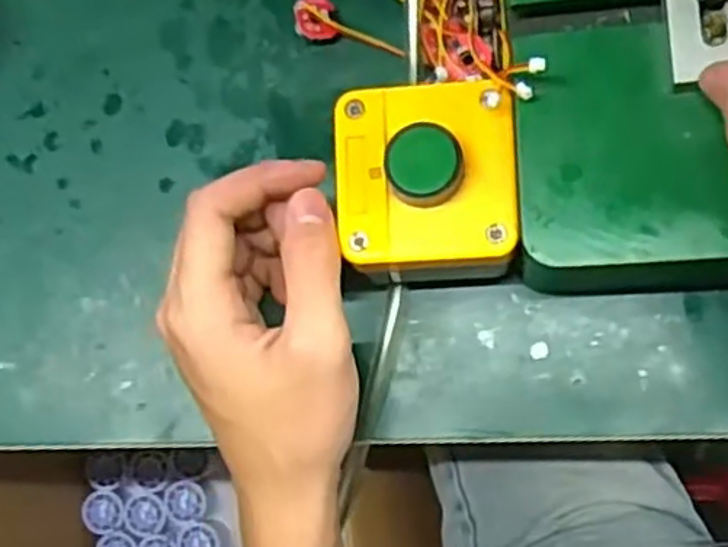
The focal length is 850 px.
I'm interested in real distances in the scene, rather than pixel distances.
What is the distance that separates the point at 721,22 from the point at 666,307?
117mm

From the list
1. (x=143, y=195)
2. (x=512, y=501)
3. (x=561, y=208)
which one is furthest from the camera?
(x=512, y=501)

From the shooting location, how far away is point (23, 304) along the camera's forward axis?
0.407m

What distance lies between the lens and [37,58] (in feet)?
1.387

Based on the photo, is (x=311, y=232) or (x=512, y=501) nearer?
(x=311, y=232)

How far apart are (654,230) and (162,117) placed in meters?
0.232

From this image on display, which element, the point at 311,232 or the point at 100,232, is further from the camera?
the point at 100,232

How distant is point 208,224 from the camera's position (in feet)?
1.030

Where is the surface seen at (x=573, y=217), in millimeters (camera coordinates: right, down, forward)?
(75, -20, 304)

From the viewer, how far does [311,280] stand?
12.25 inches

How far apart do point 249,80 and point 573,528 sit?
0.340 meters

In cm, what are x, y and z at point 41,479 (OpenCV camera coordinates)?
(-39.7, 25.4, 103.5)

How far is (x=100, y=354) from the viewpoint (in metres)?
0.394

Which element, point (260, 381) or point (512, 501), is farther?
point (512, 501)

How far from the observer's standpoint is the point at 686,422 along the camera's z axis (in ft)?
1.158

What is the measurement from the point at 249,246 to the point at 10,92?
157 millimetres

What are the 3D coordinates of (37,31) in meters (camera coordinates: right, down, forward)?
(-0.158, -0.116, 0.424)

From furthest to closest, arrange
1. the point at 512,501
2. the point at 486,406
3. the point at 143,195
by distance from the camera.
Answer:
the point at 512,501
the point at 143,195
the point at 486,406

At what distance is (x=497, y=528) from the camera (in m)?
0.544

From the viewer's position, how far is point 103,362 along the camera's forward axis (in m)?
0.394

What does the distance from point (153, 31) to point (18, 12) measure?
0.235 ft

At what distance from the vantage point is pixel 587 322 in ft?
1.184

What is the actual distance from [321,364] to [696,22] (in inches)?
6.97
